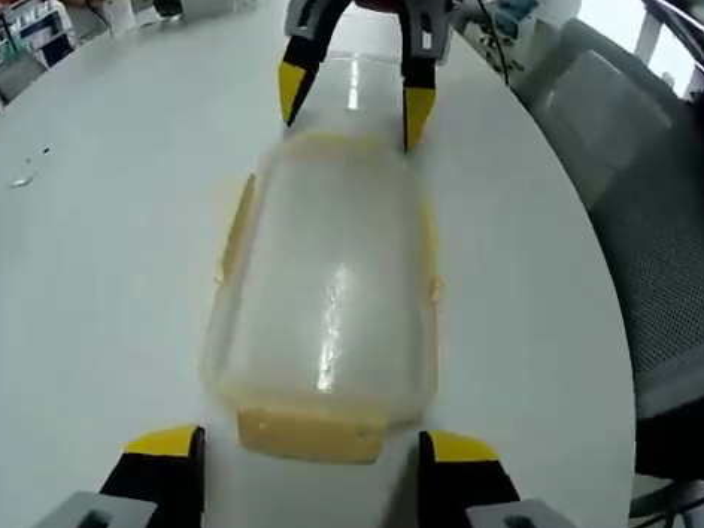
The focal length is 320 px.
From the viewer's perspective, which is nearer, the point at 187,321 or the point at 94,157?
the point at 187,321

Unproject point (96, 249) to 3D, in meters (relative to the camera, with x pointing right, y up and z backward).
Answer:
(-0.175, 0.013, -0.166)

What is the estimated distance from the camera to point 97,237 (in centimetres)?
17.1

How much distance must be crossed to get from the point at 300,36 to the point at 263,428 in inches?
9.19

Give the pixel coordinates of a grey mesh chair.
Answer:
(677,228)

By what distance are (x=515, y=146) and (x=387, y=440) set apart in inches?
11.18

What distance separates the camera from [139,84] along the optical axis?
0.307m

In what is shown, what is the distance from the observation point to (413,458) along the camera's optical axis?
0.124 meters

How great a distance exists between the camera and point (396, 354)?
15.1 cm

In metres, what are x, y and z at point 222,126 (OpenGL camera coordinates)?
(-0.109, 0.123, -0.242)

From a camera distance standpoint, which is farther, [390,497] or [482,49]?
[482,49]

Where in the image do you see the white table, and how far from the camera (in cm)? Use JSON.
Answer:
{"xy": [67, 305], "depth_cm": 14.2}

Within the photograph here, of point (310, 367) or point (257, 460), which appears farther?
point (310, 367)

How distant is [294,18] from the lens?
166mm

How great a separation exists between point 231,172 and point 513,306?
8.19 inches

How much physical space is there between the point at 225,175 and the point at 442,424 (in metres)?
0.207

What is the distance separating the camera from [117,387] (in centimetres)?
12.3

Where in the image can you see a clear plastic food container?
[322,281]

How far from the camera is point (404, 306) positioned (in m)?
0.165

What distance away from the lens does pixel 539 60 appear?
0.316 metres
